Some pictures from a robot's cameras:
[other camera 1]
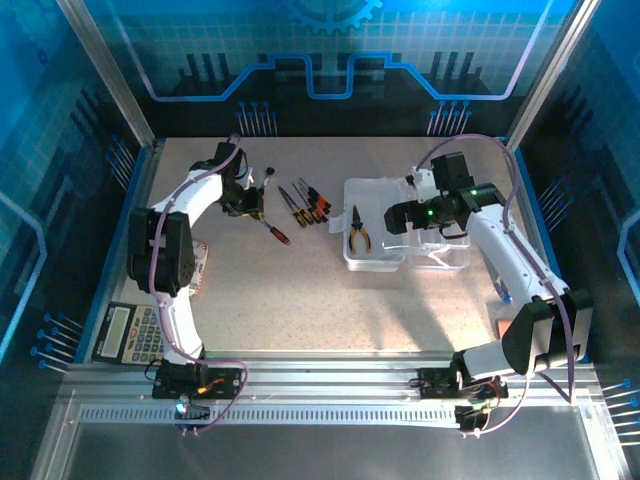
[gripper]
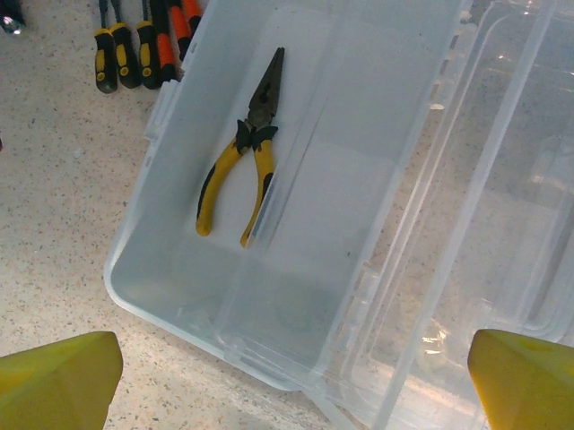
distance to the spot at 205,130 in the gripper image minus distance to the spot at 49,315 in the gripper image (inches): -2.0
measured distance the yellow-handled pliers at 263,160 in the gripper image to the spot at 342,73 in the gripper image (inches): 3.7
